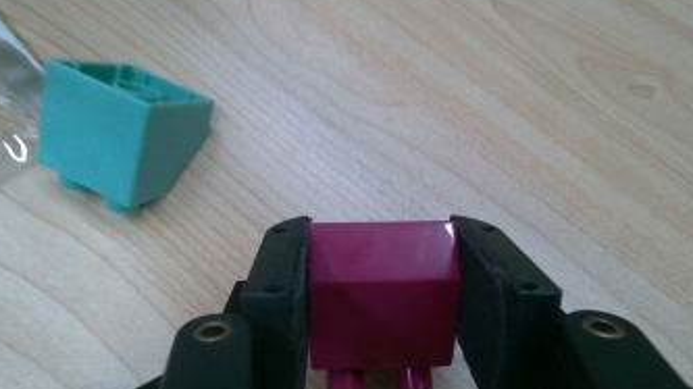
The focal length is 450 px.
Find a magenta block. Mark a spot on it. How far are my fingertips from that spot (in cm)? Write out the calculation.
Where the fingertips would meet: pixel (376, 247), depth ≈ 11.2 cm
Magenta block: pixel (381, 265), depth ≈ 8.2 cm
Forward = object depth - fingertip depth = 8.2 - 11.2 = -3.0 cm
Right of the fingertips ≈ -0.1 cm
Down from the fingertips ≈ 0.2 cm
Distance = √(forward² + right² + down²) = √((-3.0)² + (-0.1)² + 0.2²) = 3.0 cm
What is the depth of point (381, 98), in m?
0.151
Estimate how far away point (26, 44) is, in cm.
15.3
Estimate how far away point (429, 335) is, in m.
0.085
